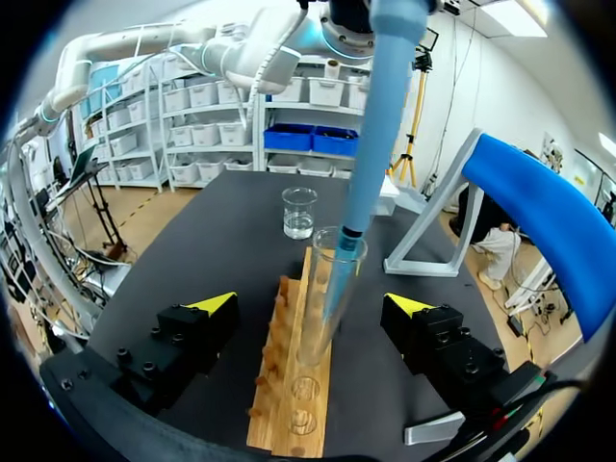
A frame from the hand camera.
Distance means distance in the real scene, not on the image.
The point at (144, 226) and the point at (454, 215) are 3.55 metres apart.
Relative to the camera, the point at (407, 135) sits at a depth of 1.61 metres.
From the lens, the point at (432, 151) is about 2.05 metres away.
